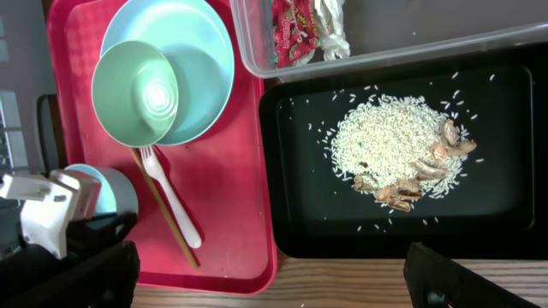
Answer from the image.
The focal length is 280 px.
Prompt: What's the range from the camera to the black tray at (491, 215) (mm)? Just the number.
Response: 279

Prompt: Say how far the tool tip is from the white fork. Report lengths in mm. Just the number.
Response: 311

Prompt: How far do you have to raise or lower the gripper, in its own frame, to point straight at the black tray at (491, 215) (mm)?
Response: down by 101

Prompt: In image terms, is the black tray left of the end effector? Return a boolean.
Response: False

